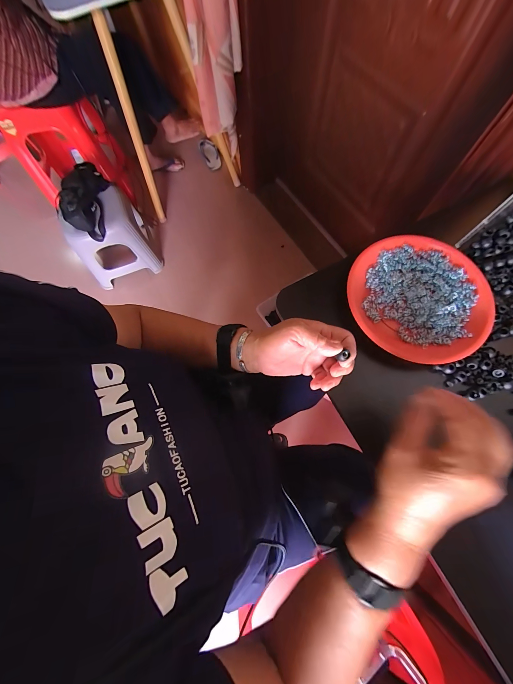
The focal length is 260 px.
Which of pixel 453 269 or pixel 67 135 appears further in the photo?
pixel 67 135

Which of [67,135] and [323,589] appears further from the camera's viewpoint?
[67,135]

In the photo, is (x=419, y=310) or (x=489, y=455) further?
(x=419, y=310)

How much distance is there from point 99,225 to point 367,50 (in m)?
1.05

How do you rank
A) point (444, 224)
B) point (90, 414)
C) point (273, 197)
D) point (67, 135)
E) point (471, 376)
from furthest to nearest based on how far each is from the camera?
point (273, 197)
point (67, 135)
point (444, 224)
point (471, 376)
point (90, 414)

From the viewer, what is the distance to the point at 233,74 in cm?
95.8

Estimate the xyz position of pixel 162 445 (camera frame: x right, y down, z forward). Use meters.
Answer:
(-0.083, 0.091, 0.228)

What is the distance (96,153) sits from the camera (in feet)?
3.58

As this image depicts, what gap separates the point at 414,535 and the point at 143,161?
55.53 inches

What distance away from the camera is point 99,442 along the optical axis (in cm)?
19.7

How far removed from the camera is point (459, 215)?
0.51 m

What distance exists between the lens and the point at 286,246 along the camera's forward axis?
6.082 feet

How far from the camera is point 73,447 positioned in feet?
0.60

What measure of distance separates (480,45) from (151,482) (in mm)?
957

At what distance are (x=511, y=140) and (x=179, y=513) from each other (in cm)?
71.7

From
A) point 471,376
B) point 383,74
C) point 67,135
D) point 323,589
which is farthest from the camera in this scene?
point 67,135

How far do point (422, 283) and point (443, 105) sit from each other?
0.62 metres

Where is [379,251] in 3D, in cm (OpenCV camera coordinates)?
(18.7, -13.8, 39.5)

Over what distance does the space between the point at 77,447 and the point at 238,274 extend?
6.923 ft

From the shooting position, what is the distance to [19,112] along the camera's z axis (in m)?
0.94

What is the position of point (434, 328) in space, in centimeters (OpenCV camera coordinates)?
(25.1, -1.9, 36.7)

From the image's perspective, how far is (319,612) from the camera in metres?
0.24

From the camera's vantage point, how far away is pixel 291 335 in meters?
0.29
